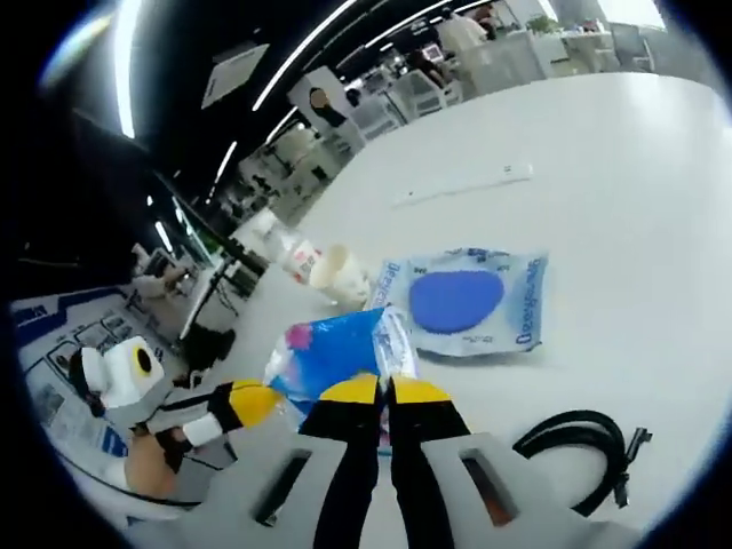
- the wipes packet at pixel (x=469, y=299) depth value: 228 millimeters
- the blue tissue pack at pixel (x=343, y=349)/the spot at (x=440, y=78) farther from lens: The spot at (x=440, y=78)
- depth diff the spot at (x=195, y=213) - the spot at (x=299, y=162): -3931 millimeters
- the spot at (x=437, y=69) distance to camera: 1950 millimeters
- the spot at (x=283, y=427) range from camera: 274 millimeters
